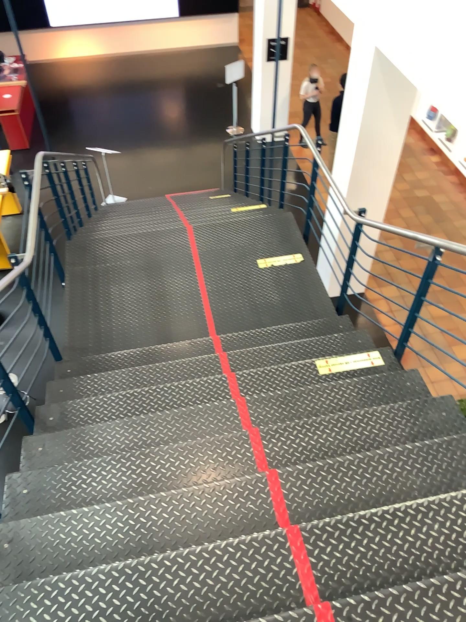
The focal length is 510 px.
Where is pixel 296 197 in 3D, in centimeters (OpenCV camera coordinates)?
(62, -104, 497)

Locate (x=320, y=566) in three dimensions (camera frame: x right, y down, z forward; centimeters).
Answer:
(29, 86, 170)

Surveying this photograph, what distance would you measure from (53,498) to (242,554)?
0.88m

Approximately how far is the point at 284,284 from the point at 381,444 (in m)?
2.20

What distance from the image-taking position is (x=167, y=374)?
3.28 metres

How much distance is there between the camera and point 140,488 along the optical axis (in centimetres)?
219

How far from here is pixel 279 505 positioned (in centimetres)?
167

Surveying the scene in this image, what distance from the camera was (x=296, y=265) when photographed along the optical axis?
4.49 metres

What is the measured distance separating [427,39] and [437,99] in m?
0.44

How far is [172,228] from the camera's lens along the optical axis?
4.98 meters

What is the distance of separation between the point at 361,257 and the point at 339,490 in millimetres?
2295

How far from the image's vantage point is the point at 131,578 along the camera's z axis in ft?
5.56

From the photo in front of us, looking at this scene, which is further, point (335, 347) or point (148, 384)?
point (335, 347)

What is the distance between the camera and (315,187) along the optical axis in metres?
4.37

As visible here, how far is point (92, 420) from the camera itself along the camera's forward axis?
2814 millimetres

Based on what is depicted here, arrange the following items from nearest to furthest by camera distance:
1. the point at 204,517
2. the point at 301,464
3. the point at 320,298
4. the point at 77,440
the point at 204,517, the point at 301,464, the point at 77,440, the point at 320,298

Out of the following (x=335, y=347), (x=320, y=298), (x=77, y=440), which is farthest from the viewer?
(x=320, y=298)

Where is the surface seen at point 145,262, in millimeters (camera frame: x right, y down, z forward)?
(-764, -372, 4555)

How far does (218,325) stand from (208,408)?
4.20ft

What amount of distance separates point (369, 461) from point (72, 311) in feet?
9.12

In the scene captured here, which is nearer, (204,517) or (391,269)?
(204,517)

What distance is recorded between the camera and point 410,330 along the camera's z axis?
118 inches
